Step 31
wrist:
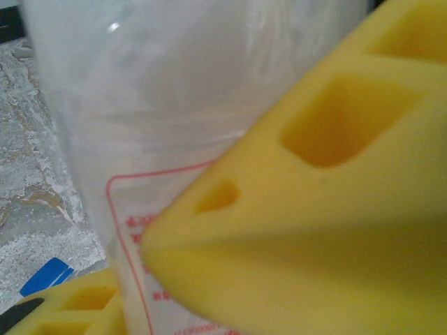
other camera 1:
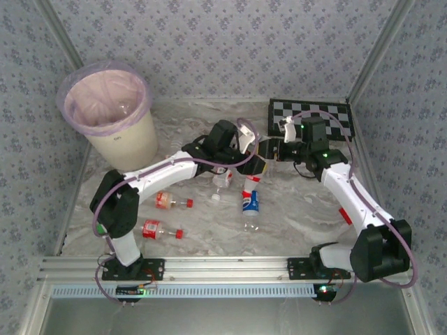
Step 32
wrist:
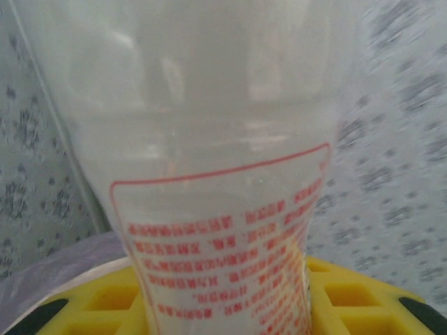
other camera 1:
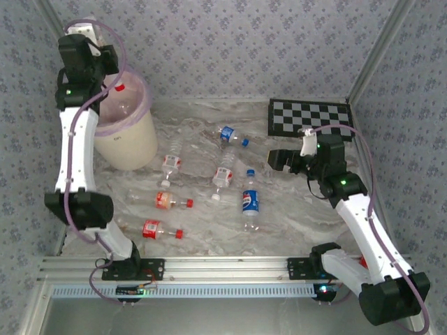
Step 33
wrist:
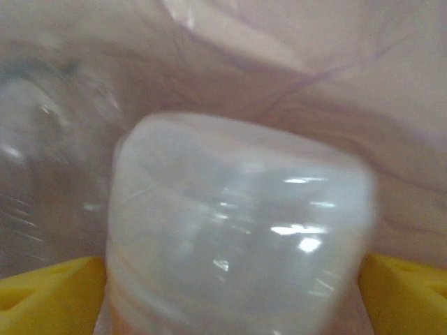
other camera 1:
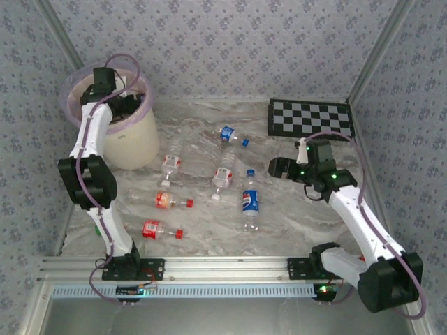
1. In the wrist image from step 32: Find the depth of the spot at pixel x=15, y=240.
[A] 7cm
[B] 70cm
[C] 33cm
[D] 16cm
C
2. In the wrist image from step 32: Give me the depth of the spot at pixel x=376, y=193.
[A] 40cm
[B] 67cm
A
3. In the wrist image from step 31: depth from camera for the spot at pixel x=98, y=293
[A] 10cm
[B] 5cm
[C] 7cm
C
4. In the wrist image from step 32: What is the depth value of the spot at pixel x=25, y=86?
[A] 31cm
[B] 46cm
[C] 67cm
A
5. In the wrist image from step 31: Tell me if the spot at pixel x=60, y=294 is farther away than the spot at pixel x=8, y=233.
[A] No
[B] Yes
A
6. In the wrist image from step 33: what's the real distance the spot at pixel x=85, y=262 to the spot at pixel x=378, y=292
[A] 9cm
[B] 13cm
A
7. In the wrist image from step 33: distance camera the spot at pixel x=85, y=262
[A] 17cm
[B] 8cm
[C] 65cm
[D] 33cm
B
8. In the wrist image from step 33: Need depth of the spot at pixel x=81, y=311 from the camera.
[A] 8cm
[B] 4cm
A
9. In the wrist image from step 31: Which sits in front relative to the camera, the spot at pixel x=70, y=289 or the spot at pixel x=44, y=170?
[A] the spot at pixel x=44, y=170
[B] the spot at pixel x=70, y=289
B
